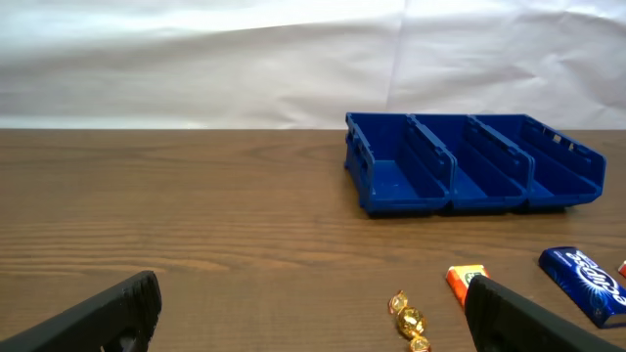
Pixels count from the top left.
Getting the TCP in line with the gold foil-wrapped candy @ x=409, y=317 takes 0.08 meters to the right and 0.15 meters down.
Measured left/right from the fingertips, the blue tray @ x=431, y=161 sits 0.14 meters to the right.
The jaws are nearer to one of the orange box @ x=462, y=273 and the blue pack @ x=590, y=286, namely the orange box.
